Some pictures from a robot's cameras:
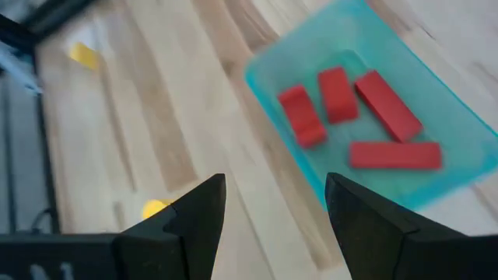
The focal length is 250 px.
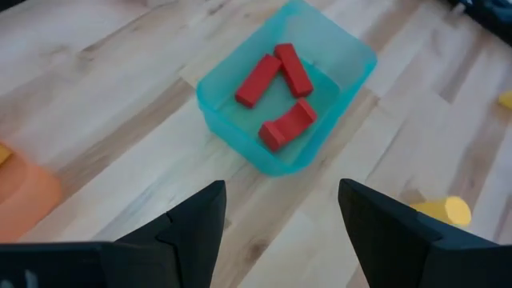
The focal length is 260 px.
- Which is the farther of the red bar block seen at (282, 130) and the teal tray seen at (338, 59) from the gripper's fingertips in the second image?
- the teal tray
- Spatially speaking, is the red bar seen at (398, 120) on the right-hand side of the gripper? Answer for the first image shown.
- yes
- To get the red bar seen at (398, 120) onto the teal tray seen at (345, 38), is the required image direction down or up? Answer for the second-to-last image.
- up
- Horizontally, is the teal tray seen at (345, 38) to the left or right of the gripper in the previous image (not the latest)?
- right
